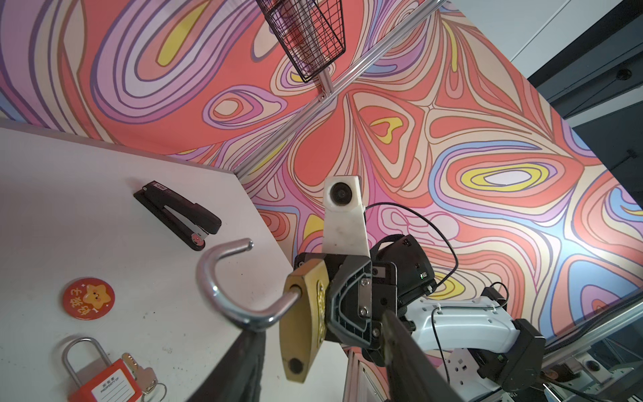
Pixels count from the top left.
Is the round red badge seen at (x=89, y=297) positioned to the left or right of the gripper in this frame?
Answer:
Left, that's it.
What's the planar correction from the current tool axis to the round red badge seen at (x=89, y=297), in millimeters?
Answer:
Move the gripper 279 mm to the left and 134 mm down.
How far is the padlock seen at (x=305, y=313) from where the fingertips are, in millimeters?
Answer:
Around 18 mm to the padlock seen at (x=305, y=313).
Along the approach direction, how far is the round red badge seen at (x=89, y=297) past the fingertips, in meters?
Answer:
0.133 m from the fingertips.
